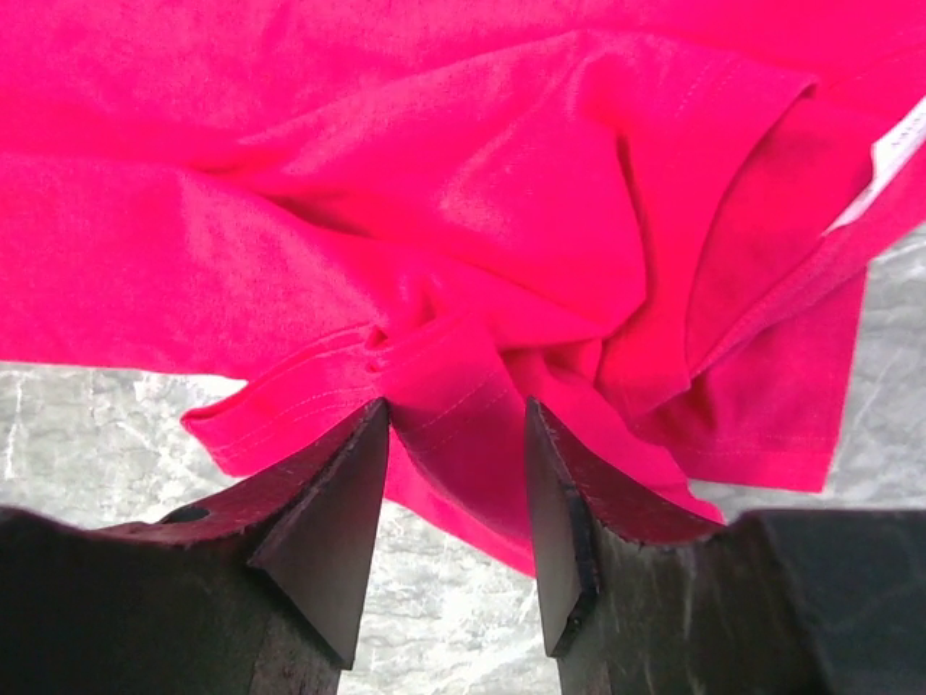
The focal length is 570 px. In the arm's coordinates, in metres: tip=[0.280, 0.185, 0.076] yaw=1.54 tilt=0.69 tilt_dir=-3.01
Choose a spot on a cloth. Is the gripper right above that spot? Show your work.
Cloth: at (452, 209)
Spot straight below the gripper: (459, 406)
Error right in the image: about -0.010 m
Error up in the image: about 0.054 m
Image right, in the arm's axes = (cos(yaw), sin(yaw)) = (cos(1.54), sin(1.54)) = (0.031, 1.000)
Image up, in the arm's axes = (-sin(yaw), cos(yaw)) = (-1.000, 0.031)
Move = error right * image right + error up * image up = -0.010 * (0.031, 1.000) + 0.054 * (-1.000, 0.031) = (-0.054, -0.008) m
New position = tip + move = (0.280, 0.185) + (-0.054, -0.008) = (0.226, 0.177) m
Length of the move = sqrt((-0.054)^2 + (-0.008)^2) = 0.055 m
Lined up (within 0.02 m)? 0.055 >= 0.02, so no
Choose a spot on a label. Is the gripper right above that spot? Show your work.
Label: at (905, 138)
Spot straight below the gripper: (459, 406)
Error right in the image: about 0.129 m
Error up in the image: about 0.075 m
Image right, in the arm's axes = (cos(yaw), sin(yaw)) = (cos(1.54), sin(1.54)) = (0.031, 1.000)
Image up, in the arm's axes = (-sin(yaw), cos(yaw)) = (-1.000, 0.031)
Move = error right * image right + error up * image up = 0.129 * (0.031, 1.000) + 0.075 * (-1.000, 0.031) = (-0.071, 0.131) m
New position = tip + move = (0.280, 0.185) + (-0.071, 0.131) = (0.209, 0.316) m
Length of the move = sqrt((-0.071)^2 + 0.131^2) = 0.149 m
Lined up (within 0.02 m)? 0.149 >= 0.02, so no
